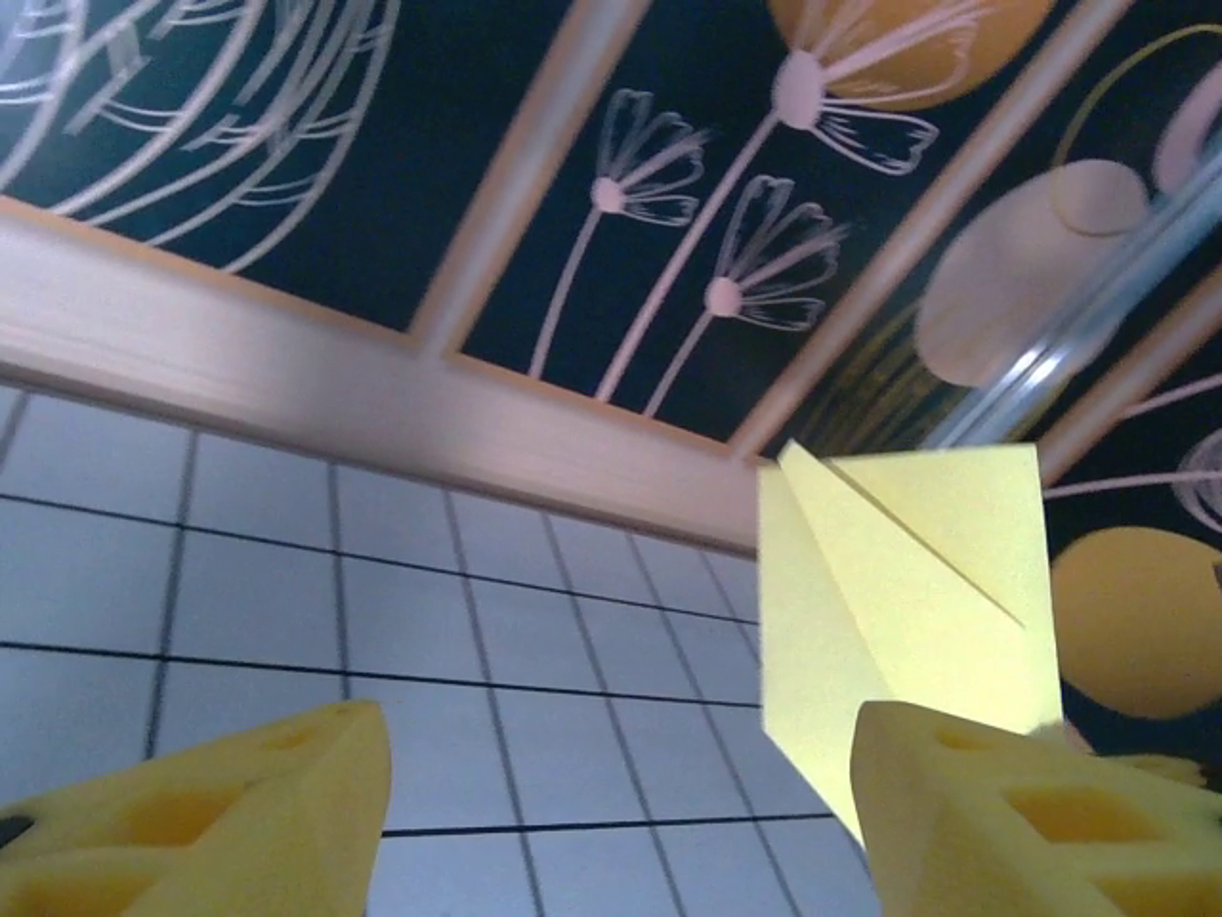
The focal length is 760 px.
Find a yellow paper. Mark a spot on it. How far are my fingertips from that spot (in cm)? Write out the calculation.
Where the fingertips would meet: at (618, 738), depth ≈ 9.4 cm
Yellow paper: at (902, 562), depth ≈ 25.5 cm
Forward = object depth - fingertip depth = 25.5 - 9.4 = 16.1 cm
Right of the fingertips ≈ 9.8 cm
Down from the fingertips ≈ 0.0 cm
Distance = √(forward² + right² + down²) = √(16.1² + 9.8² + 0.0²) = 18.8 cm
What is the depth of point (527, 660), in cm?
55.5
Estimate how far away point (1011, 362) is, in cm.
83.7
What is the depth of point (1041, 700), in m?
0.235
